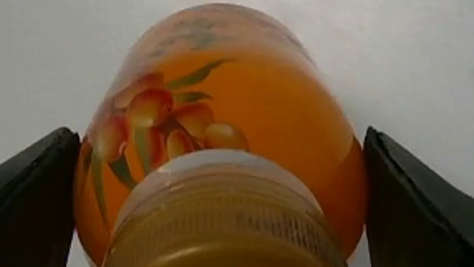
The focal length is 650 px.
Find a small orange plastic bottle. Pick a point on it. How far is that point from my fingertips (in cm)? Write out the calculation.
Where the fingertips would meet: at (223, 145), depth ≈ 14.9 cm
Small orange plastic bottle: at (222, 186), depth ≈ 10.0 cm
Forward = object depth - fingertip depth = 10.0 - 14.9 = -4.9 cm
Right of the fingertips ≈ 0.2 cm
Down from the fingertips ≈ 0.1 cm
Distance = sqrt(forward^2 + right^2 + down^2) = sqrt((-4.9)^2 + 0.2^2 + 0.1^2) = 4.9 cm
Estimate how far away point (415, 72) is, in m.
0.317
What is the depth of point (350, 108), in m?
0.320
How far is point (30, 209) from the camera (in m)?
0.109
